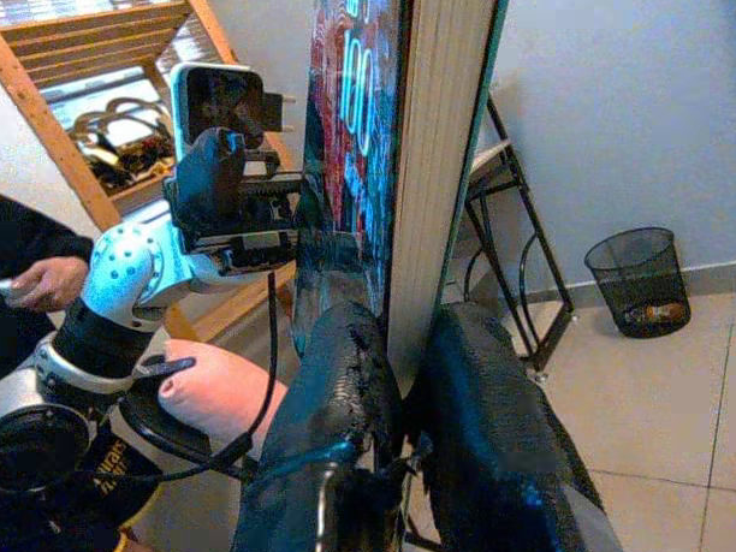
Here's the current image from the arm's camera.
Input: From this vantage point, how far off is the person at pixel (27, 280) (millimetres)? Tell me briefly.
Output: The person at pixel (27, 280) has a depth from the camera of 798 millimetres.
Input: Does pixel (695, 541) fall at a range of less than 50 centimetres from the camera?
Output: No.
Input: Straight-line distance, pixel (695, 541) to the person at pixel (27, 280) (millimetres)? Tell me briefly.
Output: The distance of pixel (695, 541) from the person at pixel (27, 280) is about 1212 millimetres.
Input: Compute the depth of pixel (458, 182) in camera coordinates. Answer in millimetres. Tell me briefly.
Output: Along the camera's viewing axis, pixel (458, 182) is 68 millimetres out.
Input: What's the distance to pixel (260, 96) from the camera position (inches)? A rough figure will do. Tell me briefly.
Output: The distance from the camera to pixel (260, 96) is 10 inches.
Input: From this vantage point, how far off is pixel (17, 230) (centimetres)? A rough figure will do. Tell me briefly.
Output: In camera coordinates, pixel (17, 230) has a depth of 87 centimetres.
